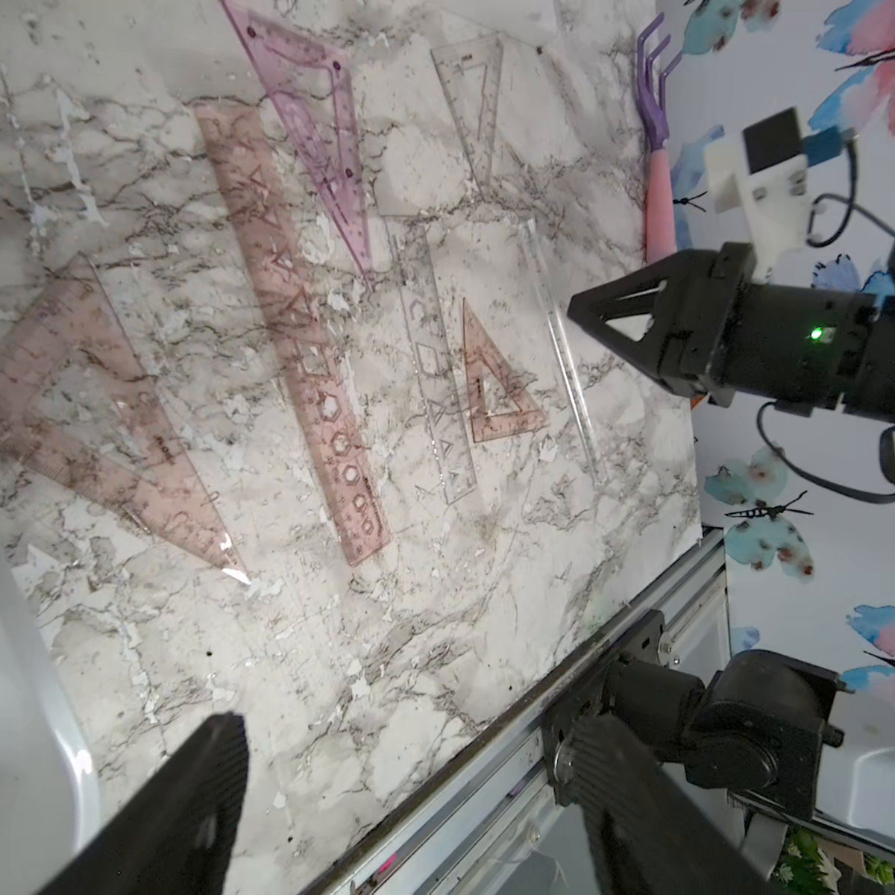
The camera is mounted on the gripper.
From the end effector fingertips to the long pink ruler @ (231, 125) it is 243 millimetres.
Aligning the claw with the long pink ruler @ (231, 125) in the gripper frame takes 79 millimetres to the left and 111 millimetres up.
